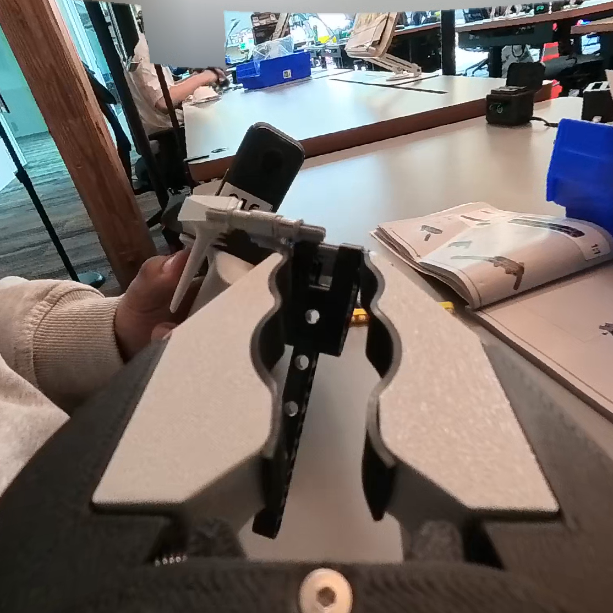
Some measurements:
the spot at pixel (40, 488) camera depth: 6.8 cm
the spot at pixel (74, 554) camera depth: 6.0 cm
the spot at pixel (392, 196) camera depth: 55.1 cm
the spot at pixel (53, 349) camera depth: 29.7 cm
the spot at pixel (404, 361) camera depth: 8.9 cm
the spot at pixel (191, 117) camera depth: 137.7 cm
